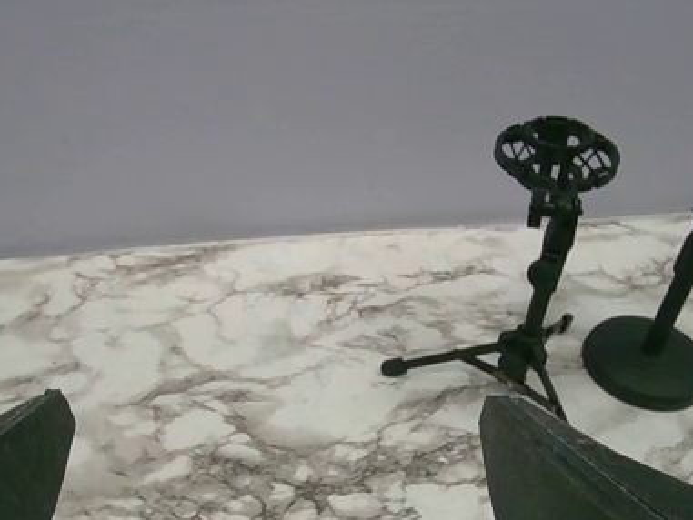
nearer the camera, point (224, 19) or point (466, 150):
Point (224, 19).
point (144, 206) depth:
74 centimeters.
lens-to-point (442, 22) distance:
68 centimeters.
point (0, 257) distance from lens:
74 centimeters.
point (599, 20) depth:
71 centimeters.
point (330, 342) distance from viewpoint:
66 centimeters.
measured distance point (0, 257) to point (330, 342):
37 centimeters.
